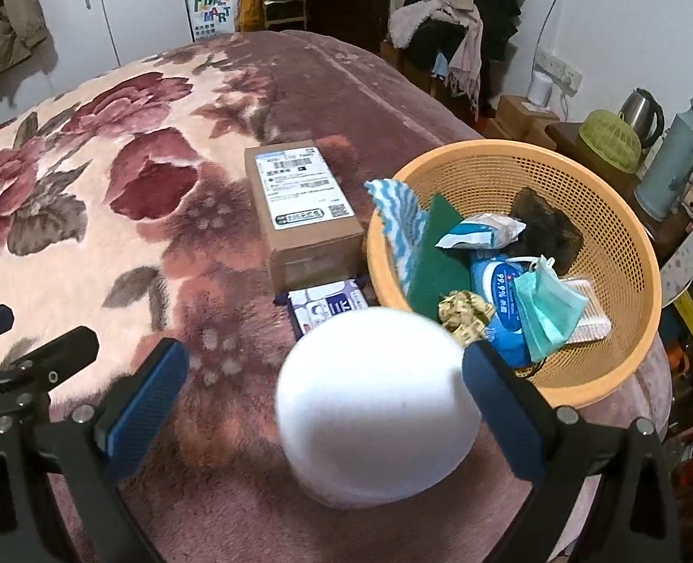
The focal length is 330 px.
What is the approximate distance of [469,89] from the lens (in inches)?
48.17

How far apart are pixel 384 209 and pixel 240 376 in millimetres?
189

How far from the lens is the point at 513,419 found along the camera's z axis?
0.254 ft

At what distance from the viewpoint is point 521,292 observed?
0.25m

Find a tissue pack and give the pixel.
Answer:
[325, 307]

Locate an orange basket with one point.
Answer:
(610,234)

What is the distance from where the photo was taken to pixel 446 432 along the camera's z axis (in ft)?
0.42

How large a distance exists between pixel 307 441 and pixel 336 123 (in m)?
0.48

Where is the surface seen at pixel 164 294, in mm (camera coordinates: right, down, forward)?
(-194, 17, 315)

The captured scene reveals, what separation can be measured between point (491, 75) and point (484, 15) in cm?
43.8

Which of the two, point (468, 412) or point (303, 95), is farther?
point (303, 95)

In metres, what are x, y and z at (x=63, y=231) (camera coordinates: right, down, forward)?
(-0.427, -0.067, 0.359)

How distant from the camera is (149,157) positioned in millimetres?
441

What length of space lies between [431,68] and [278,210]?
1.39m

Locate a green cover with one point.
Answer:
(610, 140)

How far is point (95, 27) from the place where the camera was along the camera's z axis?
0.82 meters

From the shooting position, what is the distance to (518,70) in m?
1.24

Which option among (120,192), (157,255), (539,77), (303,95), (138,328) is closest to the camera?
(138,328)

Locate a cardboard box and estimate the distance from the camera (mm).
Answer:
[306,213], 297 mm

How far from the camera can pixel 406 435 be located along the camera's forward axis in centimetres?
12.8

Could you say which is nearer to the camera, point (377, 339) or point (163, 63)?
point (377, 339)

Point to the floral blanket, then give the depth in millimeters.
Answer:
[56, 213], 384 millimeters

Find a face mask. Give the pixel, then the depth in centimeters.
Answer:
(548, 307), 22.1 centimeters
